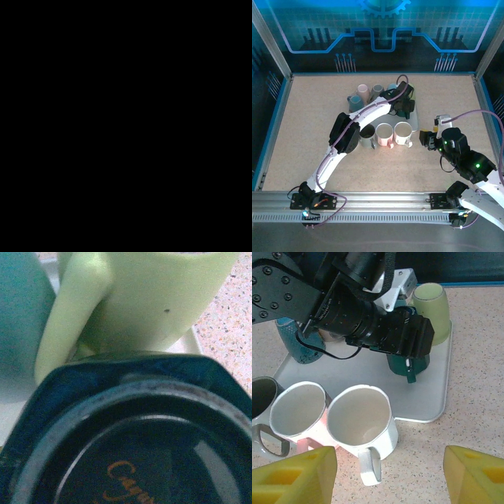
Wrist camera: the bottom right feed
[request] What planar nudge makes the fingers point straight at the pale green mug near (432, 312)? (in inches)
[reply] right by 3.2 inches, up by 0.7 inches
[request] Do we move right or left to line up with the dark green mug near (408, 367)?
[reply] right
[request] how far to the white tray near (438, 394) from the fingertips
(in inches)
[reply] ~11.4 inches
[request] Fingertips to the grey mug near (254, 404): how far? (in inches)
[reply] ~12.8 inches
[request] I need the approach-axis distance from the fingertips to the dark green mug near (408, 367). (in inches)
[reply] ~10.0 inches
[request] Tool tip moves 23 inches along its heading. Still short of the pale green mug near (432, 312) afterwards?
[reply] no
